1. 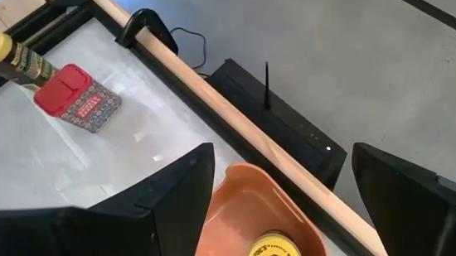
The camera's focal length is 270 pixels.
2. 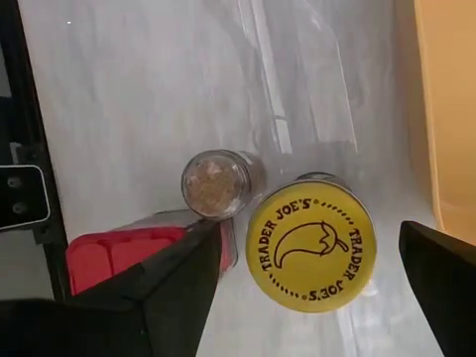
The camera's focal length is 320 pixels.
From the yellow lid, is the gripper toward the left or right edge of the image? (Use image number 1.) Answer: right
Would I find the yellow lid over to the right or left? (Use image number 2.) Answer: right
